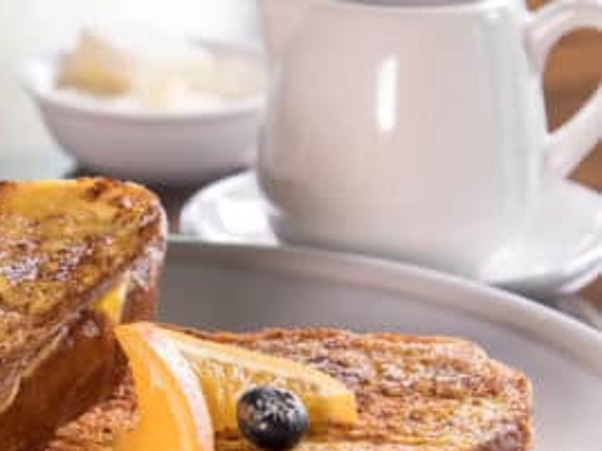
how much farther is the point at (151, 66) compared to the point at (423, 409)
approximately 253mm
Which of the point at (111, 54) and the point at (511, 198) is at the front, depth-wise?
the point at (511, 198)
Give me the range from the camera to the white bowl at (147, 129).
approximately 837mm
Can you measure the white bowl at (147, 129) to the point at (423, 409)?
approximately 243mm
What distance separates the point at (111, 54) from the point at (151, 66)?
approximately 13mm
